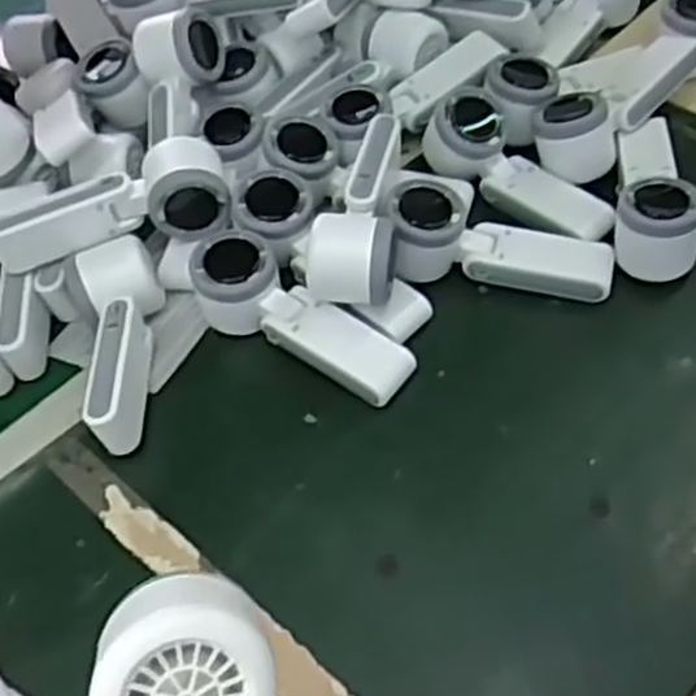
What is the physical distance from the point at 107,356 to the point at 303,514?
0.544 ft

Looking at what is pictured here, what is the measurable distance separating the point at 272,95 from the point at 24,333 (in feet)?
0.93

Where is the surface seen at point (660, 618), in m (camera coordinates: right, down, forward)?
(0.171, 0.149, 0.476)

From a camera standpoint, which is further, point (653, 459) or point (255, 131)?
point (255, 131)

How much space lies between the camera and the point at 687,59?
0.69 metres

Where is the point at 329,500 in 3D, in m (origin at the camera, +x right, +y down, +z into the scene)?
(-0.011, 0.094, 0.555)

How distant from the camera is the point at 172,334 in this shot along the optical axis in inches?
25.61

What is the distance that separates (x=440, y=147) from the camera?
690 millimetres

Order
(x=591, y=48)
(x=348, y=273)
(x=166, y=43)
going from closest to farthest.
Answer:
1. (x=348, y=273)
2. (x=166, y=43)
3. (x=591, y=48)

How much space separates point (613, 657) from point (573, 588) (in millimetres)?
45

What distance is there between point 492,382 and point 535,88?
0.821 feet

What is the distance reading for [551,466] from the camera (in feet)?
1.82

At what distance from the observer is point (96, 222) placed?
0.66 metres

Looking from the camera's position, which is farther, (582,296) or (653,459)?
(582,296)

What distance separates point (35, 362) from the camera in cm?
65.1

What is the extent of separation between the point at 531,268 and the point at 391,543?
0.721 ft

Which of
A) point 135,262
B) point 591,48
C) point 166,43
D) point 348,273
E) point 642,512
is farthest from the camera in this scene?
point 591,48

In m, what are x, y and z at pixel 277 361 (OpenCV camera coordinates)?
(-0.048, 0.010, 0.628)

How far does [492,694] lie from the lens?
18.32 inches

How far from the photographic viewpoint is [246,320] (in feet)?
2.04

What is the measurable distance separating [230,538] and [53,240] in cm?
25.9

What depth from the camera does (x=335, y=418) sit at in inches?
23.45

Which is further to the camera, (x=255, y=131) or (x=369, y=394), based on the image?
(x=255, y=131)
